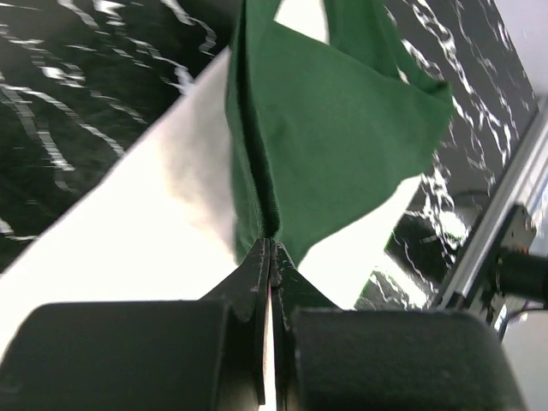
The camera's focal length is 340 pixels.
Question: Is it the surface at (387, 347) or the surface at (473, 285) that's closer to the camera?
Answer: The surface at (387, 347).

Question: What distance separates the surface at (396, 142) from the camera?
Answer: 0.330 meters.

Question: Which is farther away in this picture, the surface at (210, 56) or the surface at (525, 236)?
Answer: The surface at (525, 236).

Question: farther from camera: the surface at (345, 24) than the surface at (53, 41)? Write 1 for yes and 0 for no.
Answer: 1

